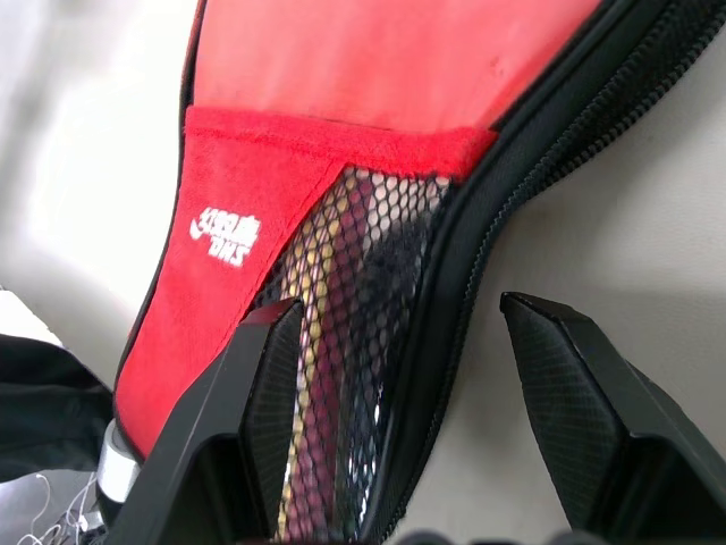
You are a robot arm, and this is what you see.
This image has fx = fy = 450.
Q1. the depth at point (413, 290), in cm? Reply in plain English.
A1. From the viewpoint of this photo, point (413, 290) is 10.1cm away.

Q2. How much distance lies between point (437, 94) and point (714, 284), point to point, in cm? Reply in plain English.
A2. Point (437, 94) and point (714, 284) are 7.3cm apart.

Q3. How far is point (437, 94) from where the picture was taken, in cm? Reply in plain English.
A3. Point (437, 94) is at a depth of 10.8cm.

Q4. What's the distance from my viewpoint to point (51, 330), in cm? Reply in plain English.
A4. Point (51, 330) is at a depth of 25.8cm.

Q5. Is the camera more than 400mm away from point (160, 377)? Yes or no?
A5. no

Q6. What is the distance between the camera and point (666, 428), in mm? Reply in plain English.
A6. From the lens, point (666, 428) is about 60mm away.

